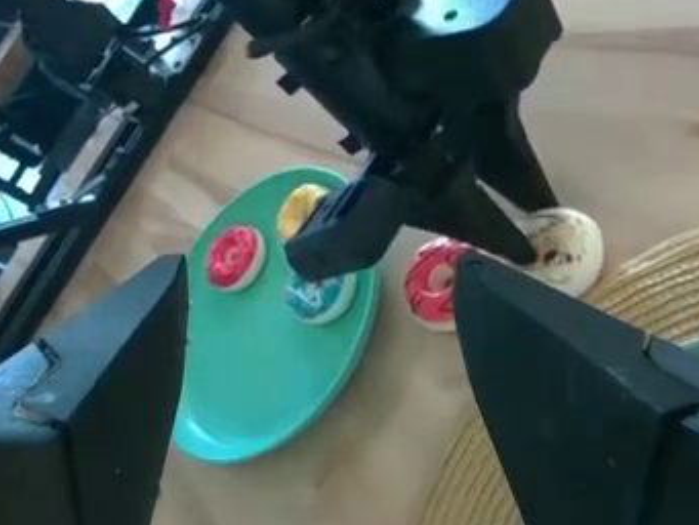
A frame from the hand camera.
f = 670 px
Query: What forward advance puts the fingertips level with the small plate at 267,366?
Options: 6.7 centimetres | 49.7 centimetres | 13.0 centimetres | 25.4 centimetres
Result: 25.4 centimetres
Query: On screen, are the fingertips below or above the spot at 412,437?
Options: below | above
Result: above
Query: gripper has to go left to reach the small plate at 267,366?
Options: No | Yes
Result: Yes
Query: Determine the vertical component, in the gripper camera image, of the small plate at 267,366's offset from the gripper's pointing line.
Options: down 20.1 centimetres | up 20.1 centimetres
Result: down 20.1 centimetres
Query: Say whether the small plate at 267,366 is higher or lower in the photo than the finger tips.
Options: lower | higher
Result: lower
